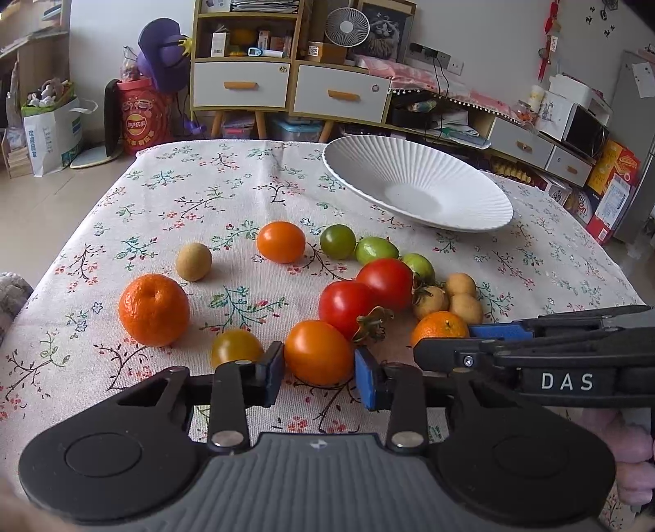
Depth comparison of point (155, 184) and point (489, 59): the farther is point (489, 59).
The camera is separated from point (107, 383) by 135mm.
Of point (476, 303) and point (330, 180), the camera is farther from point (330, 180).
